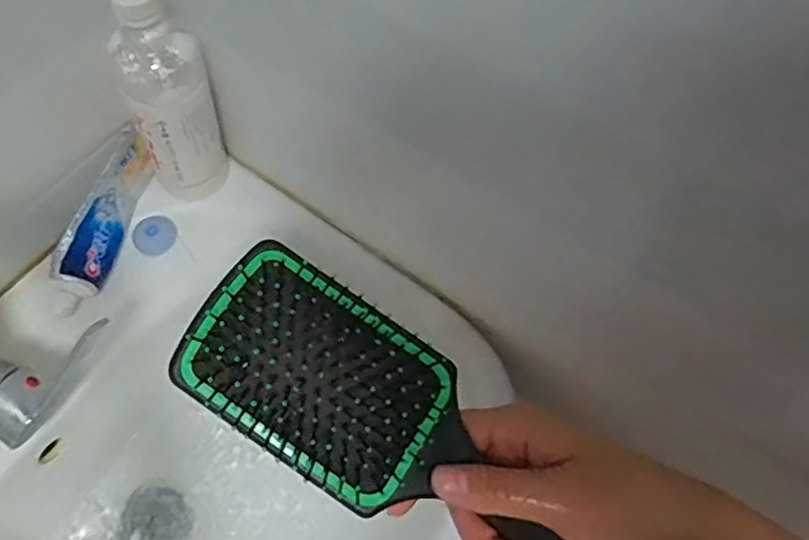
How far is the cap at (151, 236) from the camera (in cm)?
53.9
